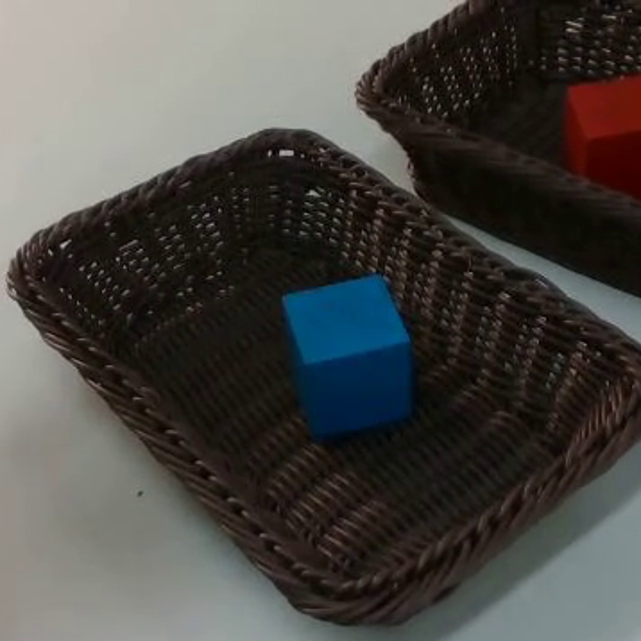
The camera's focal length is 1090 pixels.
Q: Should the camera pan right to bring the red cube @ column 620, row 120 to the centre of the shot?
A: Yes.
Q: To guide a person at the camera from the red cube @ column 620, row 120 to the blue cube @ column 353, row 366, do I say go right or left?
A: Left.
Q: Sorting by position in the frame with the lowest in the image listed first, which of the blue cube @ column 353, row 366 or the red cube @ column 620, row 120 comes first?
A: The blue cube.
